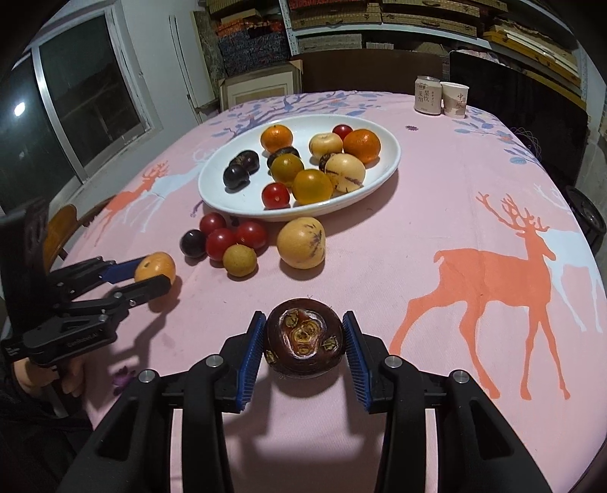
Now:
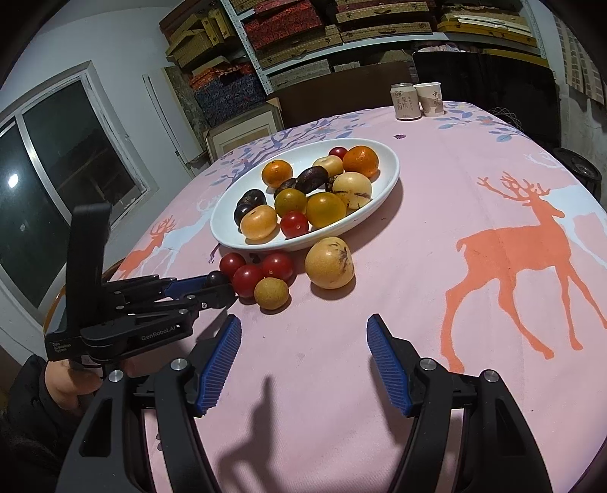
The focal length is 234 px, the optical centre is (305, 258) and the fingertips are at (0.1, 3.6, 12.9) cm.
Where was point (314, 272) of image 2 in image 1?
[284, 249]
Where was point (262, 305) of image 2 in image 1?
[229, 271]
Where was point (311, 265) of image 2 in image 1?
[282, 242]
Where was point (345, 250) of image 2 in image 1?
[320, 234]
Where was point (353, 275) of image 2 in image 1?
[322, 260]
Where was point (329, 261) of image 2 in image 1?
[300, 242]
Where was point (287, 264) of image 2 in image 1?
[261, 235]
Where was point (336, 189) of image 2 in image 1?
[328, 168]
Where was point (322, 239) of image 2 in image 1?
[300, 218]
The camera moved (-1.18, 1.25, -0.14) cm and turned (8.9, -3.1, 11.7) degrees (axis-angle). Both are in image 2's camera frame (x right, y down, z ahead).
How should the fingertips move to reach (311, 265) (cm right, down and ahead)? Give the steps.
In image 1: (282, 242)
Lens distortion: small
Without the rotation = (282, 242) rotated by (-8.9, 3.1, -11.7) degrees = (296, 282)
Parallax in y = 282 - 265 = 17 px
Pixels from centre = 282 - 258 = 24 px
Depth = (focal length * move down - pixels from centre * move ahead) / parallax = (234 * 1.25 - 24 * (-0.14)) / 17 = (292.5 - (-3.36)) / 17 = 295.86 / 17 = 17.4 cm
Right of the camera = (x - centre x) * depth / focal length = (311 - 305) * 17.4 / 234 = 0.4 cm
Down from the camera = (y - centre y) * depth / focal length = (265 - 258) * 17.4 / 234 = 0.5 cm
Offset = (right, down, depth) - fingertips = (0.4, 0.5, 17.4) - (0.1, 3.6, 12.9) = (0.3, -3.1, 4.5) cm
Would closing now pinch that exact spot? no
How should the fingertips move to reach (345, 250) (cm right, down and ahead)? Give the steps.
In image 1: (320, 234)
Lens distortion: small
Without the rotation = (320, 234) rotated by (-8.9, 3.1, -11.7) degrees = (331, 266)
Parallax in y = 266 - 250 = 16 px
Pixels from centre = 266 - 258 = 8 px
Depth = (focal length * move down - pixels from centre * move ahead) / parallax = (234 * 1.25 - 8 * (-0.14)) / 16 = (292.5 - (-1.12)) / 16 = 293.62 / 16 = 18.4 cm
Right of the camera = (x - centre x) * depth / focal length = (345 - 305) * 18.4 / 234 = 3.1 cm
Down from the camera = (y - centre y) * depth / focal length = (250 - 258) * 18.4 / 234 = -0.6 cm
Offset = (right, down, depth) - fingertips = (3.1, -0.6, 18.4) - (0.1, 3.6, 12.9) = (3.0, -4.2, 5.5) cm
Would closing now pinch that exact spot? no
